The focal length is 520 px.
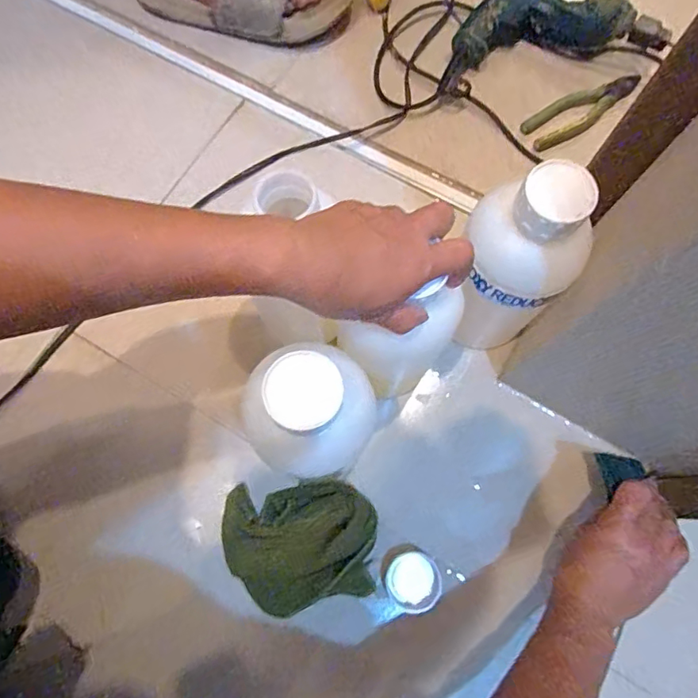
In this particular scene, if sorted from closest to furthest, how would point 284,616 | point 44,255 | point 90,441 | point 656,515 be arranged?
point 44,255
point 656,515
point 284,616
point 90,441

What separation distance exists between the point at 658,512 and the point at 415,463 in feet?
0.688

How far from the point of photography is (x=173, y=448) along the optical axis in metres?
0.519

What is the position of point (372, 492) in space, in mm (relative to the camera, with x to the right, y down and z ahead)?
(23, 139, 512)

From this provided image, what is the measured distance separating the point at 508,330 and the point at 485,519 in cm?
18.9

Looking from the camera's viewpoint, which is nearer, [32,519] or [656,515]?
[656,515]

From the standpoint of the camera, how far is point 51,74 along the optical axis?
660 millimetres

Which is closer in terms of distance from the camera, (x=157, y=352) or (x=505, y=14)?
(x=157, y=352)

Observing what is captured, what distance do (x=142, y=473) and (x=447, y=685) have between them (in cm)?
33.9

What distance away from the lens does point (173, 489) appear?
50.7cm

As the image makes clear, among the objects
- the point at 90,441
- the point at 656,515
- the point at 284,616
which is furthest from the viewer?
the point at 90,441

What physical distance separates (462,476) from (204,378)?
279 mm

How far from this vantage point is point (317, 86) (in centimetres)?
66.5

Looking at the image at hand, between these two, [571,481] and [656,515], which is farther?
[571,481]

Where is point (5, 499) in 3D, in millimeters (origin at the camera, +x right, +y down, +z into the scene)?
(-324, 142, 496)

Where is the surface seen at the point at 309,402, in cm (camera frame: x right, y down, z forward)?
(-2.3, 3.1, 30.5)

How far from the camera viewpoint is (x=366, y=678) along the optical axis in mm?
474

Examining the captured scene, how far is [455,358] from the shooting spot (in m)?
0.540

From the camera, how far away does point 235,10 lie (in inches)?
25.41

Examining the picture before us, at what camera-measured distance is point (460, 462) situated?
525mm

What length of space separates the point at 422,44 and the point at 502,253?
17.72 inches

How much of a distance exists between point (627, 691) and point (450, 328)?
0.641 meters

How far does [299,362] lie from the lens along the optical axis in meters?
0.310
